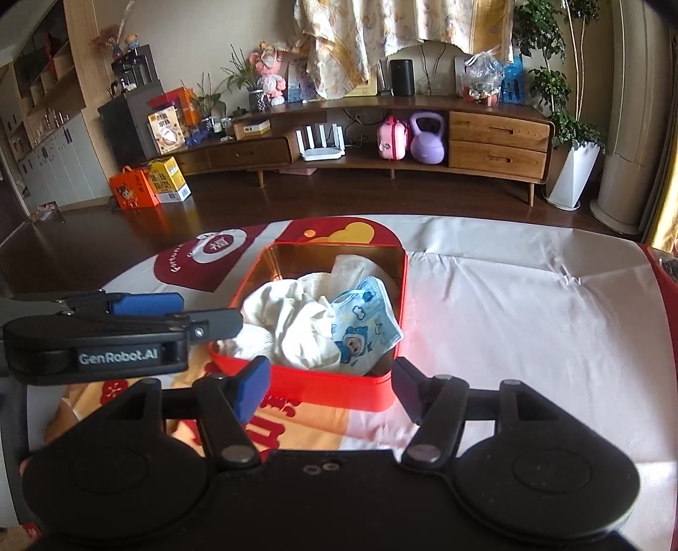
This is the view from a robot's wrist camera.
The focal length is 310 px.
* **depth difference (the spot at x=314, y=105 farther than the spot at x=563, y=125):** 0.5 metres.
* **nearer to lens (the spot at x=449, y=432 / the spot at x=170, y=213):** The spot at x=449, y=432.
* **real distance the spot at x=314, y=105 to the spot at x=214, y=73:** 0.9 metres.
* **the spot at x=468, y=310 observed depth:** 0.4 metres.
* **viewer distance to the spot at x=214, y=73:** 1.7 metres.
